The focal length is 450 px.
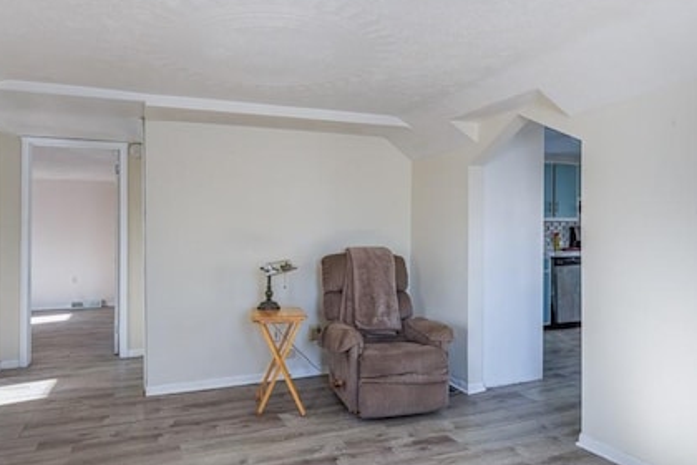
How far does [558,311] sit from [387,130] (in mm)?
3896

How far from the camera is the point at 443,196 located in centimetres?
420

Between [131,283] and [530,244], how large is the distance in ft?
13.3

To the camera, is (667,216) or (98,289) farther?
(98,289)

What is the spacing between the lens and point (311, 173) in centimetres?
428

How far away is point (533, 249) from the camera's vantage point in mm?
4248

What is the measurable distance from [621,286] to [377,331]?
1726mm

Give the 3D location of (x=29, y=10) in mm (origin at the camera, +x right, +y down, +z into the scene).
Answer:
(-1449, -999, 2010)

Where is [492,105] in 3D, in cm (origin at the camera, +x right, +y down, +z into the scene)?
(99, -88, 327)

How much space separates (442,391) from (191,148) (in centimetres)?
283

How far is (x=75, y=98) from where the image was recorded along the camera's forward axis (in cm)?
313

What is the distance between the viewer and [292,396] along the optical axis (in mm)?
3539

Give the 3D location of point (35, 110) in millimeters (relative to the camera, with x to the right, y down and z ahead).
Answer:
(-2464, -954, 3463)

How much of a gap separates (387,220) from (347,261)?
3.03 ft

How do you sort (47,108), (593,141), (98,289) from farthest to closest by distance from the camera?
(98,289) > (47,108) > (593,141)

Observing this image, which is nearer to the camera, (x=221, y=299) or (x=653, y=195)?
(x=653, y=195)

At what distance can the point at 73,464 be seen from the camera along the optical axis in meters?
2.50

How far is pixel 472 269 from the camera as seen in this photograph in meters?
3.90

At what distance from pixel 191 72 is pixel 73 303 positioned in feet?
22.1

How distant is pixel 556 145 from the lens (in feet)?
19.1

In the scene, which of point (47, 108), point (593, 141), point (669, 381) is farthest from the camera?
point (47, 108)

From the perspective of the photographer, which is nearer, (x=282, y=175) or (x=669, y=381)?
(x=669, y=381)

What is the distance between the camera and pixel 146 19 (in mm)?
2130
